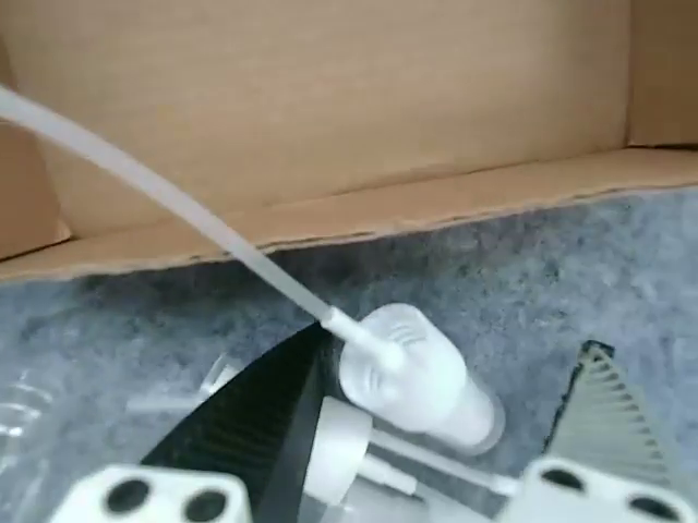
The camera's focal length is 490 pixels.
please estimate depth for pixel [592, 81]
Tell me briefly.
The camera sees pixel [592, 81] at a depth of 0.111 m.
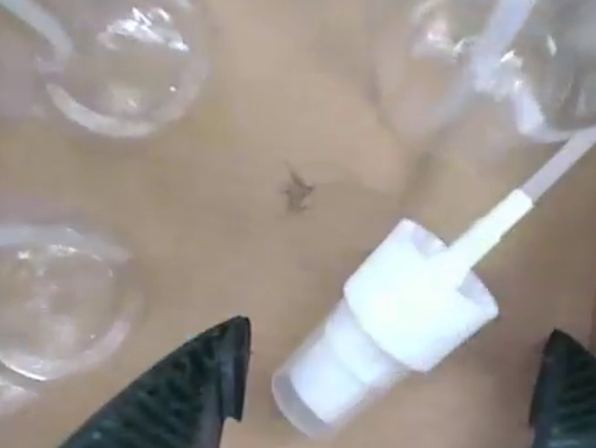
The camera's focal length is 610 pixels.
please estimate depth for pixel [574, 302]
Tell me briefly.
The camera sees pixel [574, 302] at a depth of 0.125 m.
